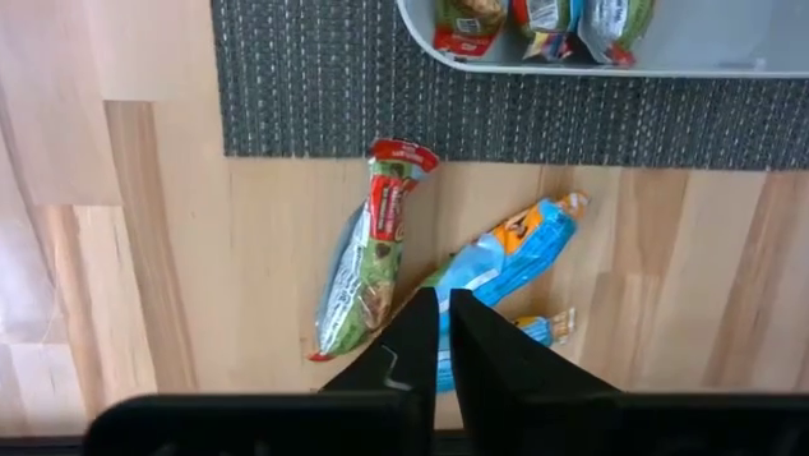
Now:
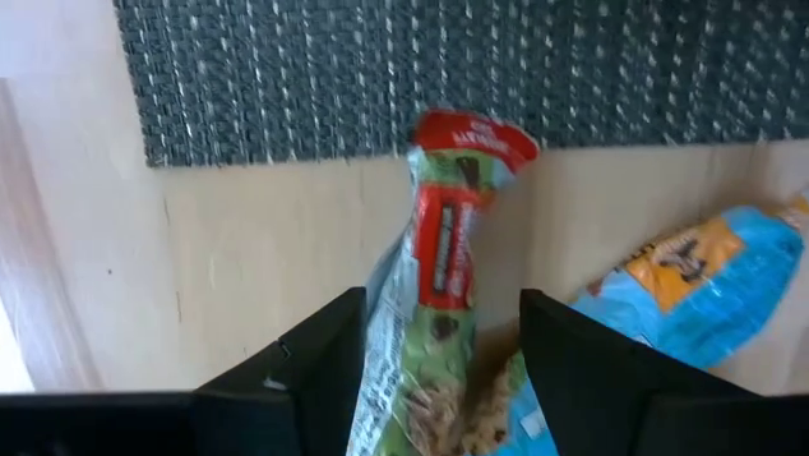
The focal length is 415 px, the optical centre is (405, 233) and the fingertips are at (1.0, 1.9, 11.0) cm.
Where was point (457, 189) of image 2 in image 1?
[391, 179]
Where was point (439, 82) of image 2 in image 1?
[390, 121]
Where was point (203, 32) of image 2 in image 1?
[263, 85]
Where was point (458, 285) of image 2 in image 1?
[390, 227]
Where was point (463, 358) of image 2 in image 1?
[393, 268]
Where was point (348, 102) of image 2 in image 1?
[340, 128]
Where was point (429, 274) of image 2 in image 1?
[375, 221]
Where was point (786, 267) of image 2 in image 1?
[562, 231]
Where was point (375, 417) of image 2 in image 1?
[344, 306]
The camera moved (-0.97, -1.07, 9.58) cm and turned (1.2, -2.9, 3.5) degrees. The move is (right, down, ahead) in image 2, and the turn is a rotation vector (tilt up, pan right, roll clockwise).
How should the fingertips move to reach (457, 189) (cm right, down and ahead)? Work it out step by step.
In image 1: (391, 179)
Lens distortion: small
With the camera's turn undone = (391, 179) rotated by (-1.2, 2.9, -3.5) degrees = (409, 188)
Shift in x = 409 - 457 = -48 px
Pixels from centre = 409 - 405 = 4 px
Depth = (focal length × move right - pixels from centre × move ahead) / shift = (415 × (-0.97) - 4 × 9.58) / (-48) = (-402.55 - 38.32) / (-48) = -440.87 / (-48) = 9.2 cm
Right of the camera = (x - centre x) × depth / focal length = (457 - 405) × 9.2 / 415 = 1.2 cm
Down from the camera = (y - centre y) × depth / focal length = (189 - 233) × 9.2 / 415 = -1.0 cm
From the fingertips = (right, down, depth) - fingertips = (1.2, -1.0, 9.2) - (1.0, 1.9, 11.0) = (0.2, -2.9, -1.8) cm
Between the fingers? no
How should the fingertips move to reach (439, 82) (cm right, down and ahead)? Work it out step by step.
In image 1: (390, 121)
Lens distortion: small
With the camera's turn undone = (390, 121) rotated by (-1.2, 2.9, -3.5) degrees = (405, 131)
Shift in y = 131 - 82 = 49 px
Pixels from centre = 131 - 233 = -102 px
Depth = (focal length × move down - pixels from centre × move ahead) / shift = (415 × (-1.07) - (-102) × 9.58) / 49 = (-444.05 - (-977.16)) / 49 = 533.11 / 49 = 10.9 cm
Right of the camera = (x - centre x) × depth / focal length = (439 - 405) × 10.9 / 415 = 0.9 cm
Down from the camera = (y - centre y) × depth / focal length = (82 - 233) × 10.9 / 415 = -4.0 cm
From the fingertips = (right, down, depth) - fingertips = (0.9, -4.0, 10.9) - (1.0, 1.9, 11.0) = (-0.1, -5.9, -0.1) cm
Between the fingers? no
